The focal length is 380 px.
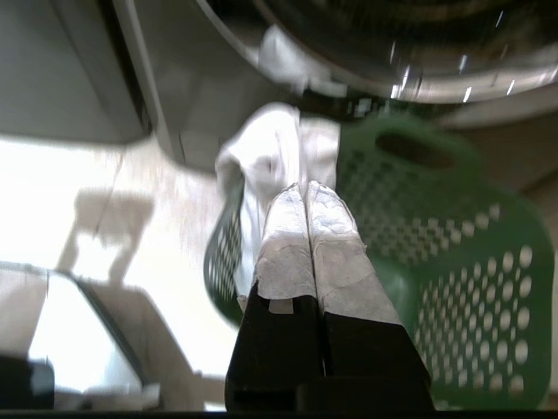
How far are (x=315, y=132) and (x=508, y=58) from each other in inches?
8.44

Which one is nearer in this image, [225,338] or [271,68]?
[271,68]

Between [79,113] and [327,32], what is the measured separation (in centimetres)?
47.5

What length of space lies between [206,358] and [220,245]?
291 millimetres

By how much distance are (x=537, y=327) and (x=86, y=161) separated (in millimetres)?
782

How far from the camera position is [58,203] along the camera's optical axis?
707 mm

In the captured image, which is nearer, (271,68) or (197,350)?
(271,68)

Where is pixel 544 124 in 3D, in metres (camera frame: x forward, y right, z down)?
(0.476, 0.333, -0.107)

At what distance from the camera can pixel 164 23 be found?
42.8 cm

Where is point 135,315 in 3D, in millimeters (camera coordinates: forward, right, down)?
(649, -249, 184)

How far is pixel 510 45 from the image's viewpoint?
0.380 meters

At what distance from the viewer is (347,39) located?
1.309ft

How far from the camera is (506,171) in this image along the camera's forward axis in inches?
23.38

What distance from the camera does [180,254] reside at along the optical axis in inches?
27.45

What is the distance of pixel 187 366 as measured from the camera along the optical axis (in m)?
0.627

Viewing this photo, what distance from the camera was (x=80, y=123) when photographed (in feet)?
2.223

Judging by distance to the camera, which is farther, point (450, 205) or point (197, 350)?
point (197, 350)

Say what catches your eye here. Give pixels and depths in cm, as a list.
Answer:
- white clothes (271, 146): 42.9 cm
- basket (451, 249): 60.6 cm
